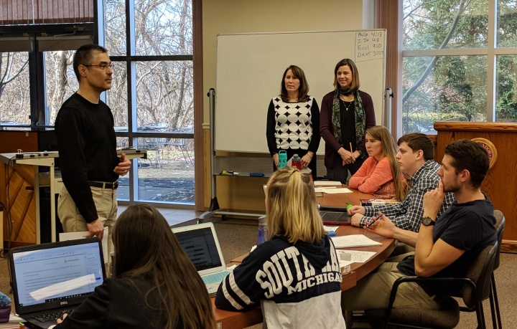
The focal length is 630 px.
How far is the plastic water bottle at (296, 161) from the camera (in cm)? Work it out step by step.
Endpoints: (295, 153), (297, 169)
Physical size ≈ 12.4 cm
Apparent size = √((297 − 295)² + (169 − 153)²) = 16 px
Distance = focal length × physical size ÷ apparent size = 630 × 12.4 ÷ 16 = 488.2 cm
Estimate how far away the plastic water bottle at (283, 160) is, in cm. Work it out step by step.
Endpoints: (282, 150), (282, 168)
Physical size ≈ 14.1 cm
Apparent size = 168 − 150 = 18 px
Distance = focal length × physical size ÷ apparent size = 630 × 14.1 ÷ 18 = 493.5 cm
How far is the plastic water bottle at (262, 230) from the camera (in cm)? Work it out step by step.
Endpoints: (263, 215), (261, 243)
Physical size ≈ 12.9 cm
Apparent size = √((263 − 261)² + (243 − 215)²) = 28 px
Distance = focal length × physical size ÷ apparent size = 630 × 12.9 ÷ 28 = 290.2 cm
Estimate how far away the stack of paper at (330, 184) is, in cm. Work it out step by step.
Endpoints: (314, 183), (341, 183)
Physical size ≈ 22.0 cm
Apparent size = 341 − 314 = 27 px
Distance = focal length × physical size ÷ apparent size = 630 × 22.0 ÷ 27 = 513.3 cm
